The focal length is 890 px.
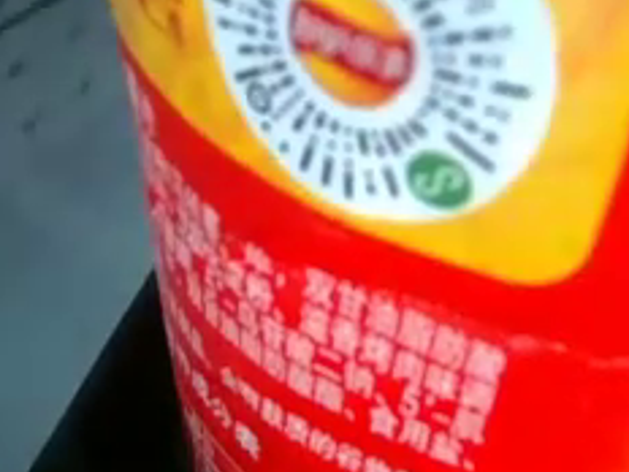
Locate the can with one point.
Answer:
[597, 237]

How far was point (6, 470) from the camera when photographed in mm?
239

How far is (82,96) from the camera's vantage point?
0.312 m

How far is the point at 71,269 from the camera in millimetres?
277

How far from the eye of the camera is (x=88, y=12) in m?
0.298

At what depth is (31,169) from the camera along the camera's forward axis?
11.86 inches

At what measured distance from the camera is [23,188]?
0.295 m
